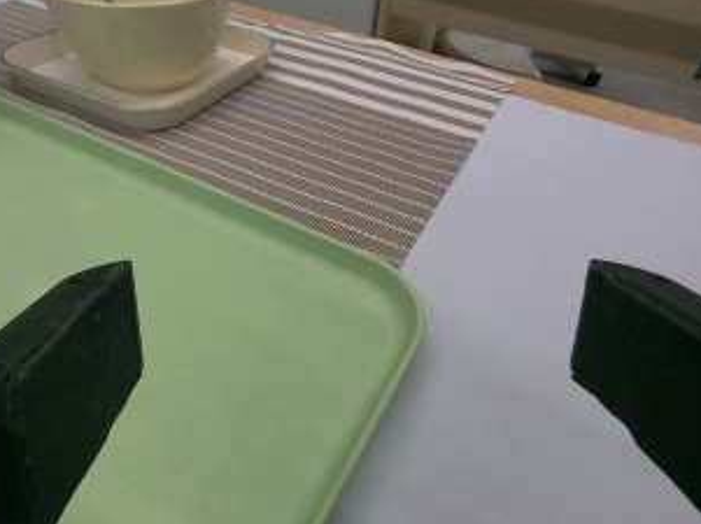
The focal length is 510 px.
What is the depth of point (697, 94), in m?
1.792
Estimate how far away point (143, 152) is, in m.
0.294
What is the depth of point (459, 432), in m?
0.177
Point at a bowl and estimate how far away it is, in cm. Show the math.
Pixel: (140, 38)
Opposite edges: (59, 32), (220, 32)
Size in pixels = 220 - 59 = 161 px
Actual size ≈ 9.7 cm
Distance from the camera = focal length × actual size / size in pixels = 510 × 9.7 / 161 = 30.7 cm
